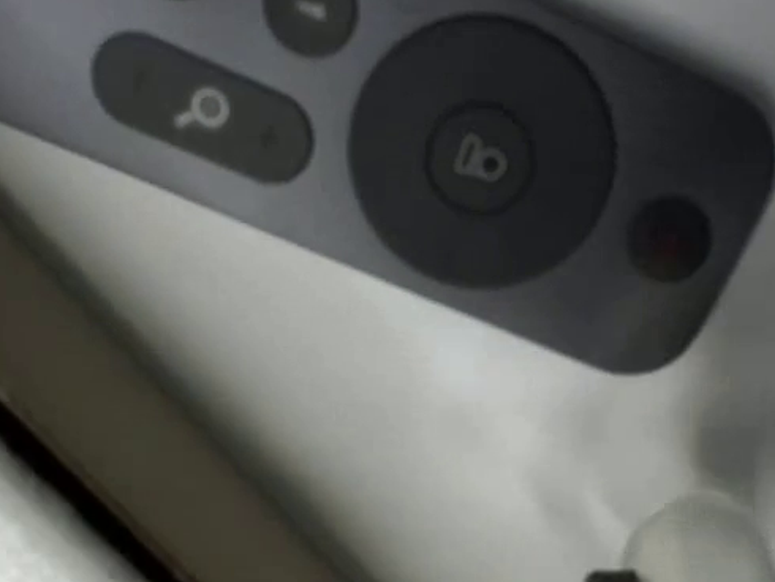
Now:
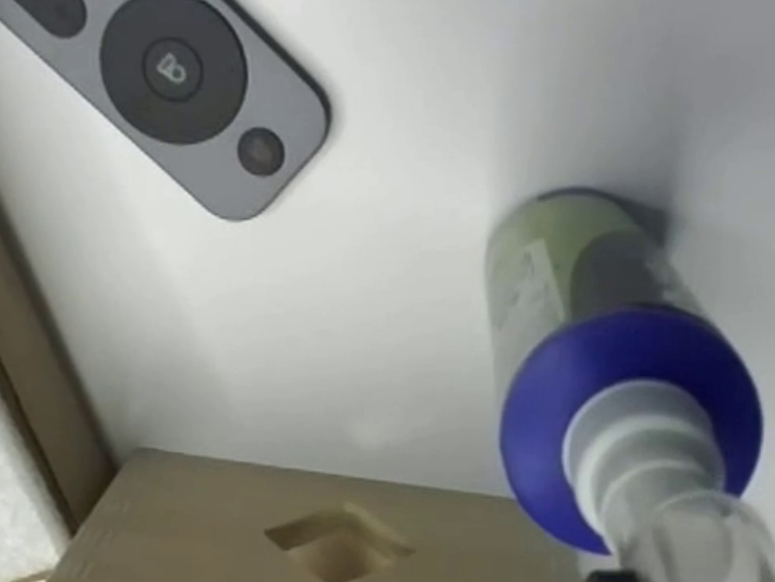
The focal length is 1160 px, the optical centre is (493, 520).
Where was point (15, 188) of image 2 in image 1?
[284, 447]
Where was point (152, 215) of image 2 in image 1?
[507, 409]
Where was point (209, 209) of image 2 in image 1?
[601, 365]
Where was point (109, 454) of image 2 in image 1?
out of view
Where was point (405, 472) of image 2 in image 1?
out of view
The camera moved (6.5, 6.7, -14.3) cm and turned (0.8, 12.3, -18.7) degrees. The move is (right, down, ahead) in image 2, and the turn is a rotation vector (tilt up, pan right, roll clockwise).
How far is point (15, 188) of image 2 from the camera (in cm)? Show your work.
Same point in image 1: (284, 447)
Lens distortion: small
With the camera's turn undone = (284, 447) rotated by (-0.8, -12.3, 18.7) degrees = (52, 350)
Shift in y = 350 - 188 = 162 px
Pixels from centre = 350 - 520 = -170 px
Depth = (focal length * move down - pixels from centre * move ahead) / shift = (1160 * 6.7 - (-170) * (-14.3)) / 162 = (7772 - 2431) / 162 = 5341 / 162 = 33.0 cm
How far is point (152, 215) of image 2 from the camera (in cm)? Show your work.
Same point in image 1: (507, 409)
Lens distortion: small
With the camera's turn undone = (507, 409) rotated by (-0.8, -12.3, 18.7) degrees = (293, 393)
Shift in y = 393 - 215 = 178 px
Pixels from centre = 393 - 520 = -127 px
Depth = (focal length * move down - pixels from centre * move ahead) / shift = (1160 * 6.7 - (-127) * (-14.3)) / 178 = (7772 - 1816.1) / 178 = 5955.9 / 178 = 33.5 cm
